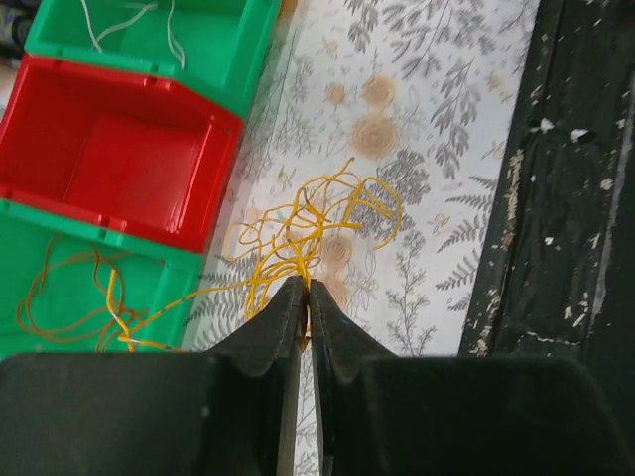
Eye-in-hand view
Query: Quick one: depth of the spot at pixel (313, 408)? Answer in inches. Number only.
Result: 12.5
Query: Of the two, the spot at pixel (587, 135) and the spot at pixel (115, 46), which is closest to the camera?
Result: spot at pixel (587, 135)
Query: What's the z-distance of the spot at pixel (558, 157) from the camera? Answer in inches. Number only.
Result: 12.5
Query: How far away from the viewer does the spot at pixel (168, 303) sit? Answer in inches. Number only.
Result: 12.1
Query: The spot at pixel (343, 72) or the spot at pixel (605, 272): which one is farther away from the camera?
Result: spot at pixel (343, 72)
